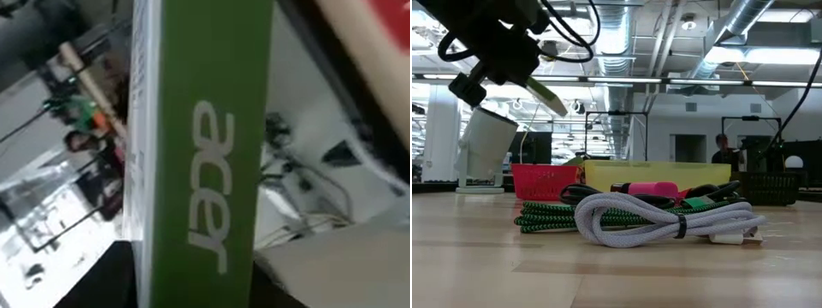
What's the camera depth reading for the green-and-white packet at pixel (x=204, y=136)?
0.06 m

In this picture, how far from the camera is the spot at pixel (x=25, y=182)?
3.39 m

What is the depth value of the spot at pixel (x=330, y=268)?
0.27 m

